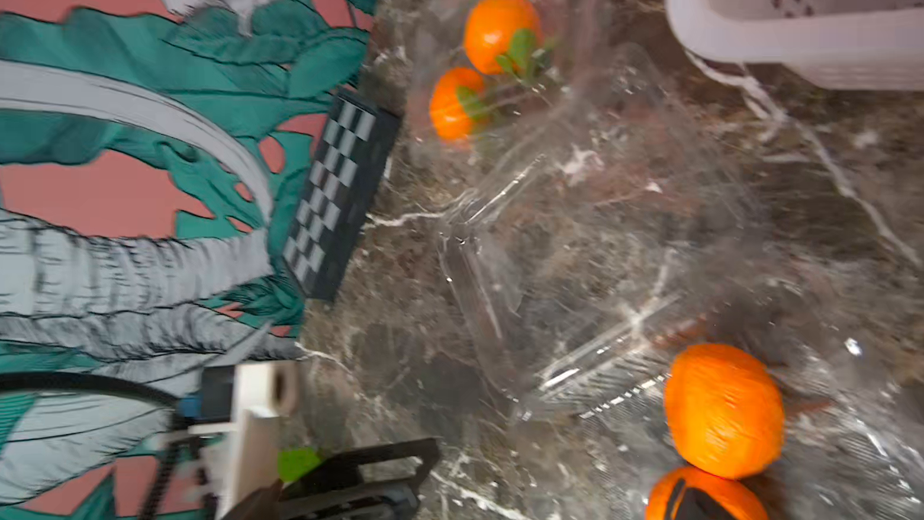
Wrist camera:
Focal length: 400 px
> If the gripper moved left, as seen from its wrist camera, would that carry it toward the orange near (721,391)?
no
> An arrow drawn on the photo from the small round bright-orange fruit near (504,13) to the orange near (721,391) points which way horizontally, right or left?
right
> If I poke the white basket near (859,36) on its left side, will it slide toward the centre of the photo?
no
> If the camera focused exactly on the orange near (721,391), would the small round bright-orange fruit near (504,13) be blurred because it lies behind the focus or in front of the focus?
behind the focus
